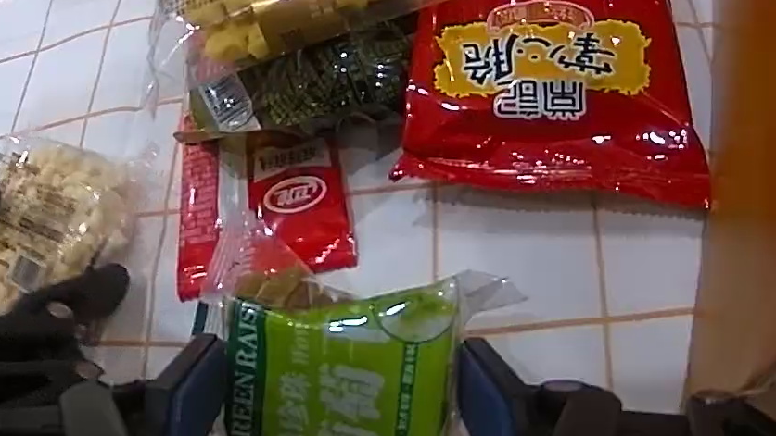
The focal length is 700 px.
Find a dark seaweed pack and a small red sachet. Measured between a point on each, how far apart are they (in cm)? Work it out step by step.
Dark seaweed pack: pixel (336, 81), depth ≈ 21.5 cm
Small red sachet: pixel (298, 202), depth ≈ 22.3 cm
Gap in the image plane ≈ 3.9 cm
Depth gap = 22.3 - 21.5 = 0.8 cm
Distance = √(gap in the image plane² + depth gap²) = √(3.9² + 0.8²) = 4.0 cm
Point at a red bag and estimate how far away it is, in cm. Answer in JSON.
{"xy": [558, 72], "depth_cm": 19.0}
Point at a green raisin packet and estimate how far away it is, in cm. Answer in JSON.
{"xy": [345, 397], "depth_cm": 12.9}
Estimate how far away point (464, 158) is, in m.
0.197
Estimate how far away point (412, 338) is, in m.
0.127
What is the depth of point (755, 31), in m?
0.132
